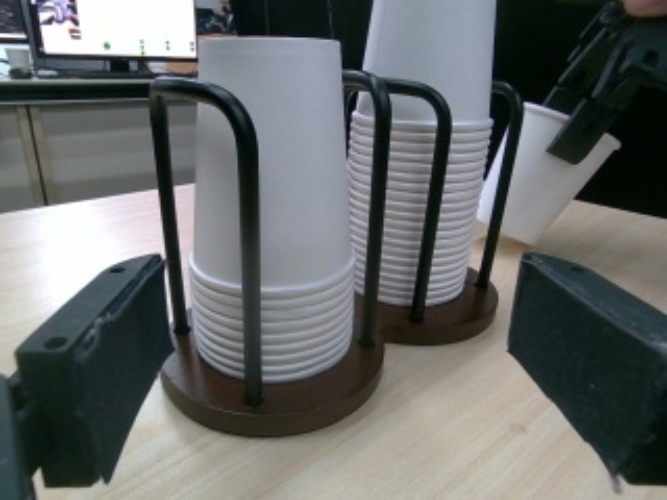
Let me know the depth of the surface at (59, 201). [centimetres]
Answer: 144.0
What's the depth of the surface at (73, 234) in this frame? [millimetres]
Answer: 367
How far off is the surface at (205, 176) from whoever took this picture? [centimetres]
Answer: 17.0
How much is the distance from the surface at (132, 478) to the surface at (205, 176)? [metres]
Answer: 0.113
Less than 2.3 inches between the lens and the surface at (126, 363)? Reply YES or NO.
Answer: NO
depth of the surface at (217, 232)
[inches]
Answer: 6.7
